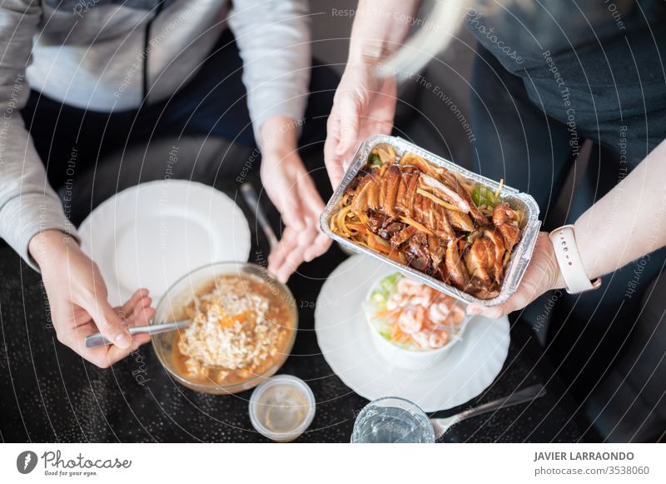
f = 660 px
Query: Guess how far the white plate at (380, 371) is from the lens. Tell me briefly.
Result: It's about 31.7 in away.
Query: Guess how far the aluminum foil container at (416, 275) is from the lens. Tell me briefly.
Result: It's about 28.5 in away.
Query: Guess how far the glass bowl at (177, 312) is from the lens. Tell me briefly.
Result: It's about 31.0 in away.
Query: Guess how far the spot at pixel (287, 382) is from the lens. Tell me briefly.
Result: It's about 31.1 in away.
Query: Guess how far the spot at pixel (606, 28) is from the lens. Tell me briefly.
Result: It's about 31.3 in away.
